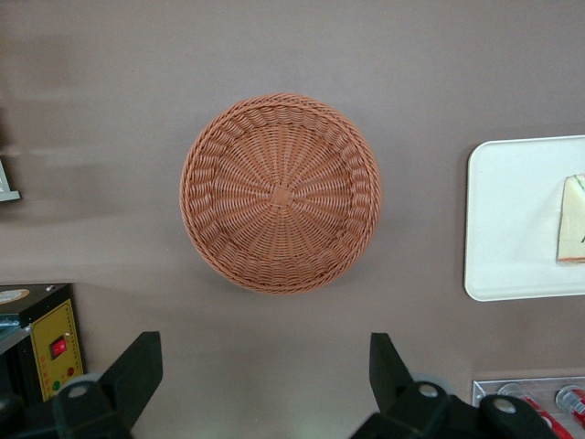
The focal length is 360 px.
<question>Give me the direct distance from the tray seen at (x=511, y=219) to the surface at (x=295, y=251). (in mm)</question>
<answer>About 357 mm</answer>
<question>Give me the direct distance from the basket seen at (x=280, y=192) to the surface at (x=424, y=149). (in mm)</question>
<answer>About 237 mm</answer>
<question>Give me the direct distance from the surface at (x=356, y=49) to the surface at (x=386, y=72). (in mm)</question>
<answer>About 56 mm</answer>
<question>Give me the direct distance from the surface at (x=110, y=219) to the surface at (x=58, y=219). (in mm)</question>
<answer>About 84 mm</answer>
<question>Depth estimate for the tray seen at (x=511, y=219), please. (in mm)</question>
<answer>About 577 mm</answer>
